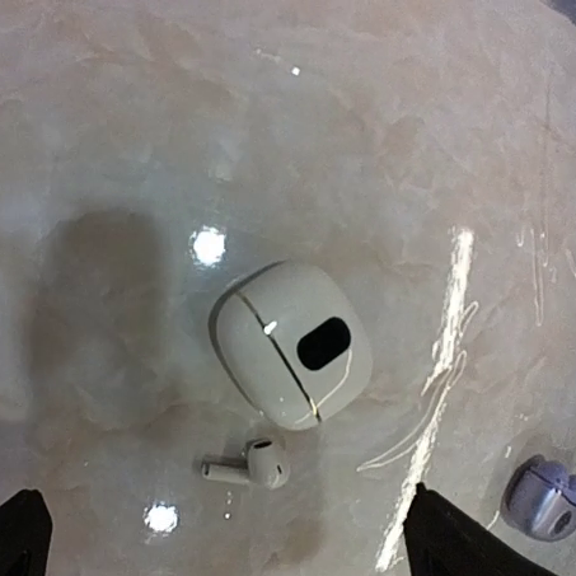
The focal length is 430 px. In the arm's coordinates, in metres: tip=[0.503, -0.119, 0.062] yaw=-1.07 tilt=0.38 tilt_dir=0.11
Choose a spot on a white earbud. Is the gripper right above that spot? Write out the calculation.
White earbud: at (267, 469)
Going straight down, the gripper lands at: (201, 429)
Offset right in the picture ~ 0.023 m
Offset up in the picture ~ -0.012 m
Picture right, in the arm's axes = (cos(yaw), sin(yaw)) = (cos(-1.07), sin(-1.07)) = (0.480, -0.877)
Picture up, in the arm's axes = (-sin(yaw), cos(yaw)) = (0.877, 0.480)
Move = offset right * picture right + offset up * picture up = 0.023 * (0.480, -0.877) + (-0.012) * (0.877, 0.480) = (0.001, -0.026) m
Target = tip + move = (0.503, -0.119) + (0.001, -0.026) = (0.504, -0.145) m
Length of the move = sqrt(0.001**2 + (-0.026)**2) = 0.026 m
Lined up (within 0.02 m)? 0.026 >= 0.02, so no
